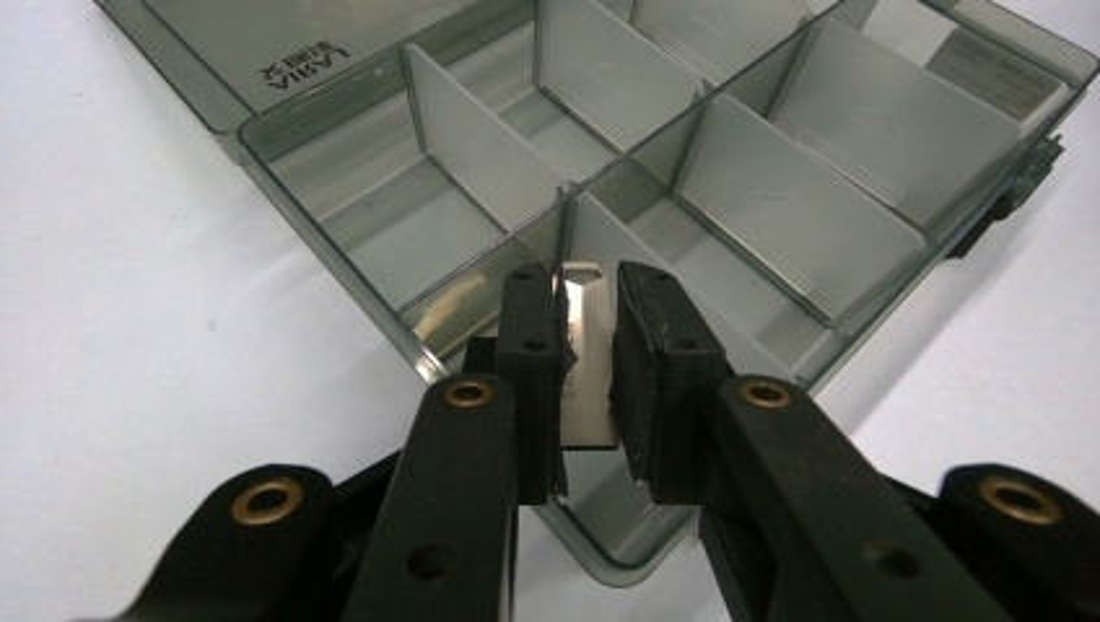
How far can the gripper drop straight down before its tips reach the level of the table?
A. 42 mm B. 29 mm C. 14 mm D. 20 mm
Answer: A.
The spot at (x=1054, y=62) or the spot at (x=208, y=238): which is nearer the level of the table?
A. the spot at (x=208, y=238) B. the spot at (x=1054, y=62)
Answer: A.
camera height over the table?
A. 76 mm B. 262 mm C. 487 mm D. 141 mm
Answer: D.
